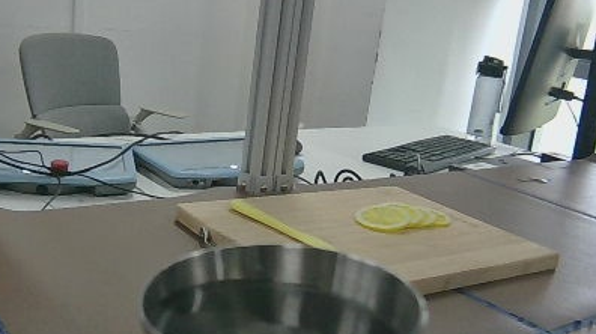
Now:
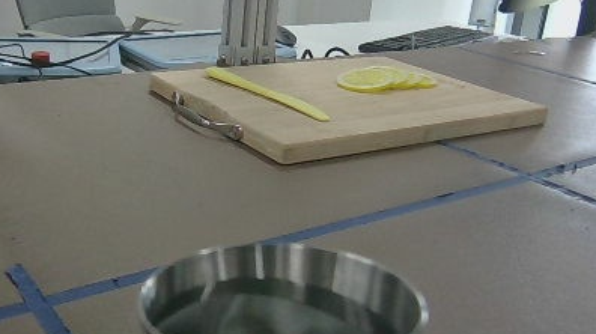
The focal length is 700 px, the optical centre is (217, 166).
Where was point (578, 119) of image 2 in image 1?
[587, 263]
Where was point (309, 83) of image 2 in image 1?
[329, 219]
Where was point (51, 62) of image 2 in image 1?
[69, 171]
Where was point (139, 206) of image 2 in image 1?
out of view
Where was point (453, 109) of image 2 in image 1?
[470, 254]
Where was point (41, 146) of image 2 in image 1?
[80, 289]
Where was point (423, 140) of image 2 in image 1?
[444, 289]
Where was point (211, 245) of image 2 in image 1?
out of view
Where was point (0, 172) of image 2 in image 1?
[44, 320]
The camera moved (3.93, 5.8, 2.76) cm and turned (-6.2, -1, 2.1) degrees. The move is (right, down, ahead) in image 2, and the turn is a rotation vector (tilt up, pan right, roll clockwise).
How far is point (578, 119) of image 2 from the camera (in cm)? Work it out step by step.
In image 1: (587, 263)
Lens distortion: small
With the camera's turn undone = (587, 263) rotated by (6.2, 1, -2.1) degrees = (602, 173)
Parallax in y = 173 - 119 = 54 px
Pixels from centre = 173 - 166 = 7 px
Depth = (focal length × move down - pixels from centre × move ahead) / parallax = (700 × 5.8 - 7 × 2.76) / 54 = (4060 - 19.32) / 54 = 4040.68 / 54 = 74.8 cm
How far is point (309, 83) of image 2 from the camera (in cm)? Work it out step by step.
In image 1: (329, 219)
Lens distortion: small
With the camera's turn undone = (329, 219) rotated by (6.2, 1, -2.1) degrees = (342, 139)
Parallax in y = 139 - 83 = 56 px
Pixels from centre = 139 - 166 = -27 px
Depth = (focal length × move down - pixels from centre × move ahead) / parallax = (700 × 5.8 - (-27) × 2.76) / 56 = (4060 - (-74.52)) / 56 = 4134.52 / 56 = 73.8 cm
